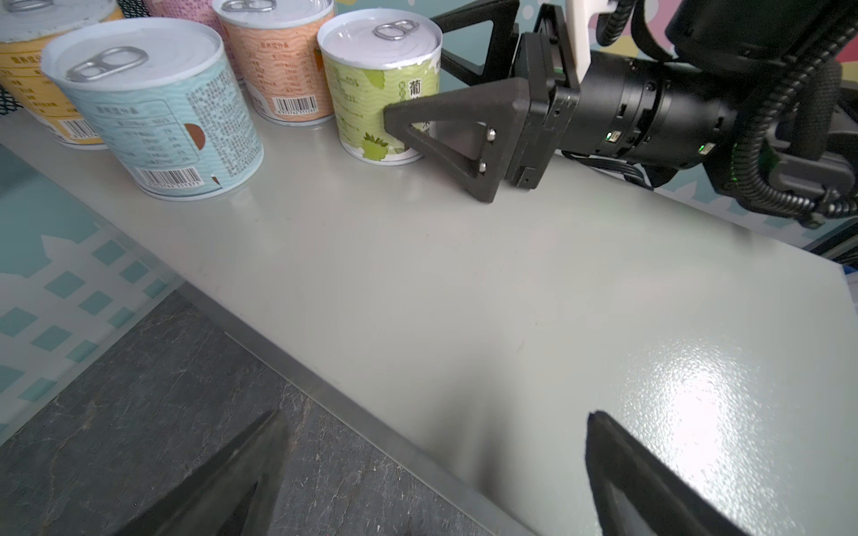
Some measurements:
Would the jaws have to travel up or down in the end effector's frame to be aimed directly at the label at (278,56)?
The gripper should go up.

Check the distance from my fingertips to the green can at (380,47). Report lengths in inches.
Looks like 7.4 inches.

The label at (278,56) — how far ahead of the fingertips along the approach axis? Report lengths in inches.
That'd be 6.6 inches.

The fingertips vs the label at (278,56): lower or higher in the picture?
The fingertips are lower in the picture.

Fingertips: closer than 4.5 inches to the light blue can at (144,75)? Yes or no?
No.

